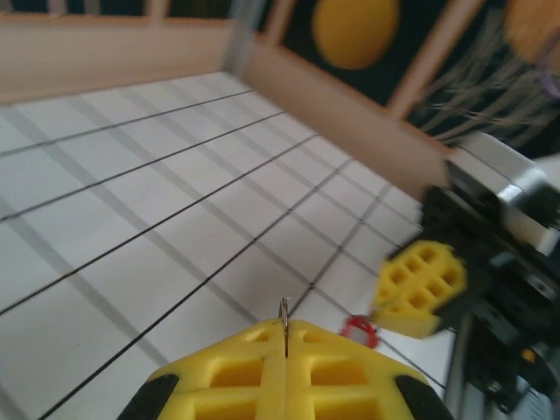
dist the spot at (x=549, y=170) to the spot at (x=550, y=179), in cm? 0.5 cm
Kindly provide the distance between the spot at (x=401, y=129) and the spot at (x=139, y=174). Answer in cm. 55.9 cm
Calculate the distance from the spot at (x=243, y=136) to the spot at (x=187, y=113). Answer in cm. 11.5 cm
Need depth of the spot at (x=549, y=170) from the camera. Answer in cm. 16.2 cm
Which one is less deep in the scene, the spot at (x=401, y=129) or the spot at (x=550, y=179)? the spot at (x=550, y=179)
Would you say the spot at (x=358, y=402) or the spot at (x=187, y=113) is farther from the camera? the spot at (x=187, y=113)
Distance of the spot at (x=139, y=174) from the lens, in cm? 49.6 cm
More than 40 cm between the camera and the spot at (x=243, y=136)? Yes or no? yes
